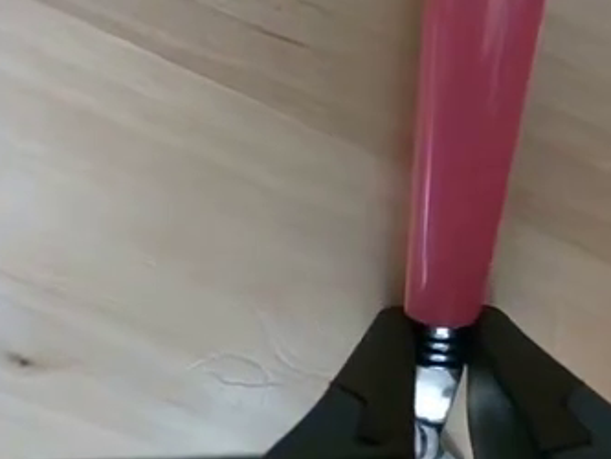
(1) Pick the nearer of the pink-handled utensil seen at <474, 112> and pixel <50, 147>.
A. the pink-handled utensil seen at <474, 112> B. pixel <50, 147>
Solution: A
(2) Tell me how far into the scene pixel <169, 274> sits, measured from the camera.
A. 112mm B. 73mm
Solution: A
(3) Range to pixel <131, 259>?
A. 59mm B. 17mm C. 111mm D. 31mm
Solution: C
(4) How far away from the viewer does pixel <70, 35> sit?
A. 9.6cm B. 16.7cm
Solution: A
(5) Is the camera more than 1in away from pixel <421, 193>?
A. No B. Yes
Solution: B
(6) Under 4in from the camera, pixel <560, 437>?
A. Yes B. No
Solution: A
